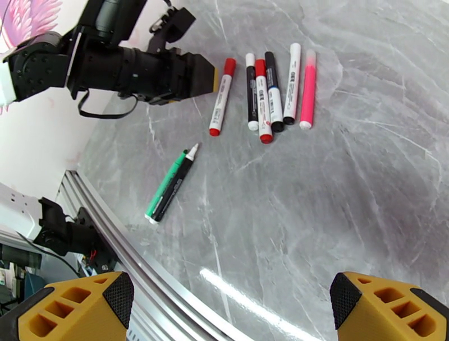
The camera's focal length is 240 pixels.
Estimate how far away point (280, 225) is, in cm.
26.5
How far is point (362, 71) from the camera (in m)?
0.269
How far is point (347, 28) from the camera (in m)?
0.300
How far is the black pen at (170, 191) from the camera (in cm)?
36.4
